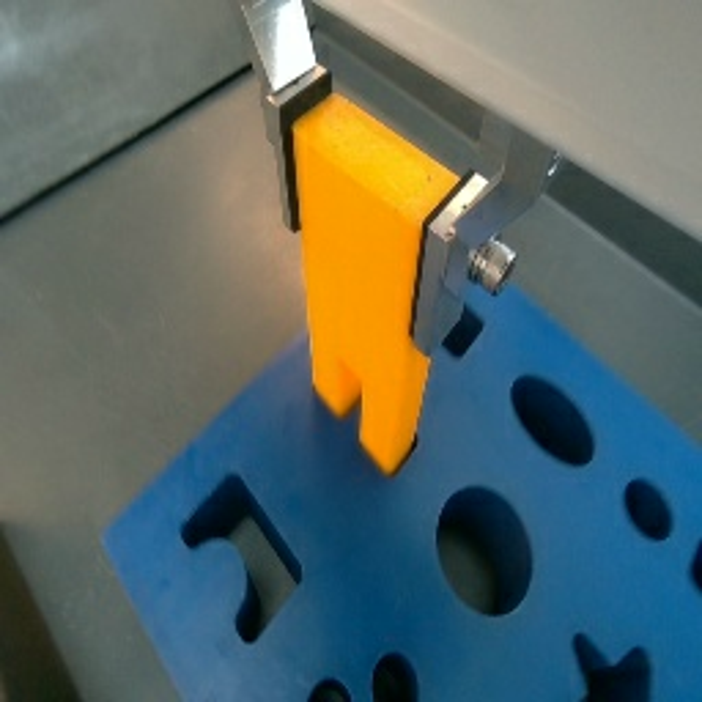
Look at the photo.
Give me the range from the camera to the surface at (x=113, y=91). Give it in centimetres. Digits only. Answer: 35.7
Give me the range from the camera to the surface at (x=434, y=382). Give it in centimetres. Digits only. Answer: 22.3
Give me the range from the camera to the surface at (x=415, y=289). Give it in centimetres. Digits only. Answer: 12.1
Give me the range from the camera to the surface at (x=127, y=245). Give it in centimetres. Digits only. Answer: 31.6
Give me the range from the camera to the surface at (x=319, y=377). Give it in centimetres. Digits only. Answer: 20.4
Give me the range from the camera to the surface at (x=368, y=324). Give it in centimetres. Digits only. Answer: 14.8
